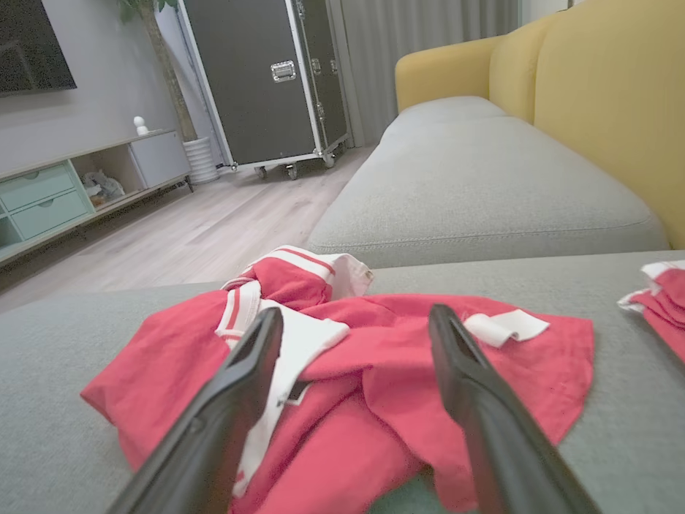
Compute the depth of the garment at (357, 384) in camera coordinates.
0.192 meters.

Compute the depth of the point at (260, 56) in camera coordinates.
2.383 meters.

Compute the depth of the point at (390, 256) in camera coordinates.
0.566 meters.

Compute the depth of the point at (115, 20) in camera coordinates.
2.812 meters.

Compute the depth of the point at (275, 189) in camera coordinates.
2.507 meters.

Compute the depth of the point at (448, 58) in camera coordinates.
2.375 meters.

